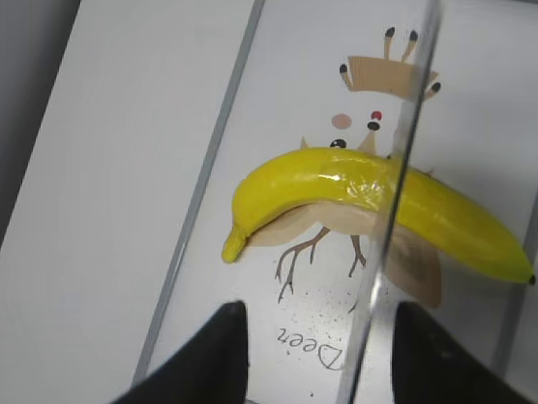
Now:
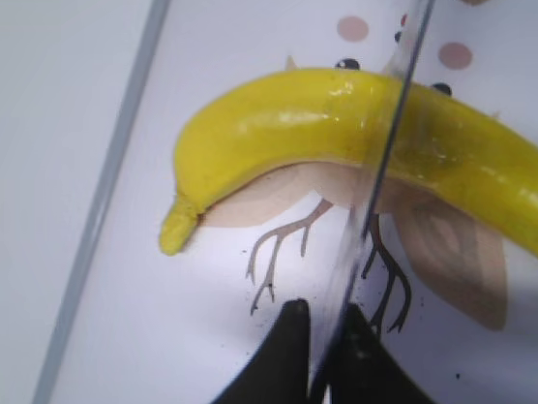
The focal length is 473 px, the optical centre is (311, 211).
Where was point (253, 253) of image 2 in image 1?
[279, 262]
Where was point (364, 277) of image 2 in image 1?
[350, 276]
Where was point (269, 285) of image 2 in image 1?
[290, 283]
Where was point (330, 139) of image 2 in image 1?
[322, 190]
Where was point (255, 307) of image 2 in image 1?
[281, 297]
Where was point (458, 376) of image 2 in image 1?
hidden
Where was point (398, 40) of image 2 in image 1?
[367, 128]
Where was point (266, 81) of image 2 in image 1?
[286, 157]
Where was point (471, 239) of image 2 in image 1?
[417, 250]
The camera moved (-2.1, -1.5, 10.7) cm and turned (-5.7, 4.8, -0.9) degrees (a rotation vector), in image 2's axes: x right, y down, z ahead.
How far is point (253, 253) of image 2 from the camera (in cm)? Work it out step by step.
In image 1: (279, 262)
Lens distortion: small
Without the rotation = (279, 262) rotated by (5.7, -4.8, 0.9) degrees = (239, 214)
Disparity in y = 214 - 253 = -39 px
Pixels from centre = 214 - 211 = 3 px
Depth = (focal length × move down - pixels from centre × move ahead) / disparity = (473 × (-1.5) - 3 × 10.7) / (-39) = (-709.5 - 32.1) / (-39) = -741.6 / (-39) = 19.0 cm
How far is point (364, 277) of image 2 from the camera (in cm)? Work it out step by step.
In image 1: (350, 276)
Lens distortion: small
Without the rotation = (350, 276) rotated by (5.7, -4.8, 0.9) degrees = (309, 229)
Disparity in x = 309 - 364 = -55 px
Pixels from centre = 309 - 311 = -2 px
Depth = (focal length × move right - pixels from centre × move ahead) / disparity = (473 × (-2.1) - (-2) × 10.7) / (-55) = (-993.3 - (-21.4)) / (-55) = -971.9 / (-55) = 17.7 cm
